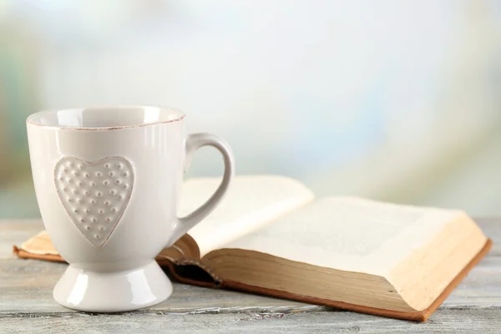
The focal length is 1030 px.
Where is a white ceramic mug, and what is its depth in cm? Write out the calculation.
Pixel: (115, 198)
Edges: (110, 310), (118, 108)
Span in the image = sqrt((118 - 110)**2 + (310 - 108)**2) = 202 px
Real span ~ 11.3 cm
Distance = focal length * real span / span in the image = 1030 * 11.3 / 202 = 57.6 cm
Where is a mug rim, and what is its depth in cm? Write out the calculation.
Pixel: (39, 114)
Edges: (26, 119), (184, 114)
Span in the image = sqrt((184 - 26)**2 + (119 - 114)**2) = 158 px
Real span ~ 9.0 cm
Distance = focal length * real span / span in the image = 1030 * 9.0 / 158 = 58.7 cm
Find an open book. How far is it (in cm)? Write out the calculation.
Pixel: (319, 249)
Edges: (15, 249), (479, 259)
Span in the image = sqrt((479 - 15)**2 + (259 - 249)**2) = 464 px
Real span ~ 28.5 cm
Distance = focal length * real span / span in the image = 1030 * 28.5 / 464 = 63.3 cm
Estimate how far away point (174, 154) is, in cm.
58.0
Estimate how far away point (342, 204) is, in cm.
72.2
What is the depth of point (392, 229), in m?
0.659
